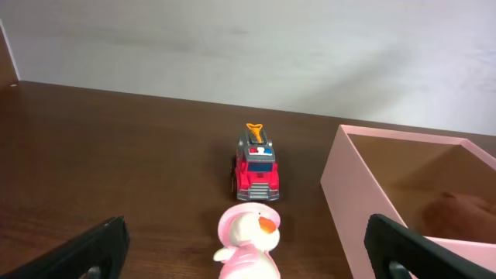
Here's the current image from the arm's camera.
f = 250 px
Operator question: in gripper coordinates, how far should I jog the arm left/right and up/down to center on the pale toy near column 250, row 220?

0.3 centimetres right, then 11.1 centimetres down

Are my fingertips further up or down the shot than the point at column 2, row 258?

up

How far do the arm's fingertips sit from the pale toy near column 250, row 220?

~16.3 centimetres

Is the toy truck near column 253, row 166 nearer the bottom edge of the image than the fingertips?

no

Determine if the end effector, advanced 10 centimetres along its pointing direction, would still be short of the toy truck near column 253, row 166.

yes

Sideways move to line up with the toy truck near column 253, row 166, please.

0.7 centimetres right

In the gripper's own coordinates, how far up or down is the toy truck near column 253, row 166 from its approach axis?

9.5 centimetres down

